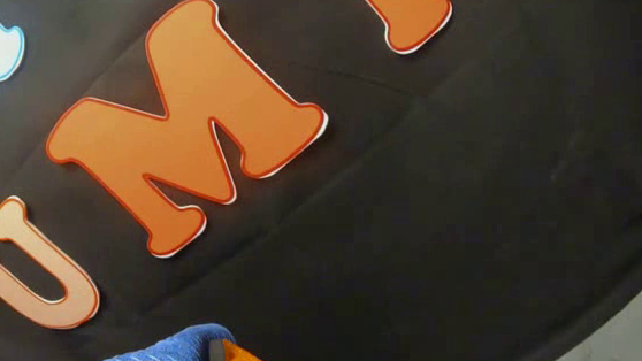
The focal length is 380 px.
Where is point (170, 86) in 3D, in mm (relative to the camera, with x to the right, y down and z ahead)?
(-215, -162, 499)

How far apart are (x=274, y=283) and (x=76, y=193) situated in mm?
384

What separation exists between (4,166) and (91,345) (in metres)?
0.459

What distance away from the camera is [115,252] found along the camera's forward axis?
54.2 cm

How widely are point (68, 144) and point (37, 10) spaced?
29.2 centimetres

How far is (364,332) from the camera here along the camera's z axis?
696mm

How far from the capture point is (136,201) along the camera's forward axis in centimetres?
52.7

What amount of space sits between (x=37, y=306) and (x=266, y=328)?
1.554 feet

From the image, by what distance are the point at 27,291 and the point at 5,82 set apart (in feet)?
1.576

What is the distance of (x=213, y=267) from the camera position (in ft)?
1.908

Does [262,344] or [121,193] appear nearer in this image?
[121,193]

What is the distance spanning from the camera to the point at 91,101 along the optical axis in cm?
48.1

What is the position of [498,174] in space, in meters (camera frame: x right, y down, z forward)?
(0.340, -0.014, 0.635)

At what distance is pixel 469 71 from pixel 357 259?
409 mm

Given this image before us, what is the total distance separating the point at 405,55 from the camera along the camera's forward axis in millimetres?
549

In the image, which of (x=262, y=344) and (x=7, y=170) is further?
(x=262, y=344)

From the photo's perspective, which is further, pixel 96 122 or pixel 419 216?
pixel 419 216

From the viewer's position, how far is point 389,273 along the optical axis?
65.4 centimetres

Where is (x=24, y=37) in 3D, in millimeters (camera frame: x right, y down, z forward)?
(-483, -299, 439)

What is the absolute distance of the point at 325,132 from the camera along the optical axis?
556 mm

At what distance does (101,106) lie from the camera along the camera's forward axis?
0.486 metres
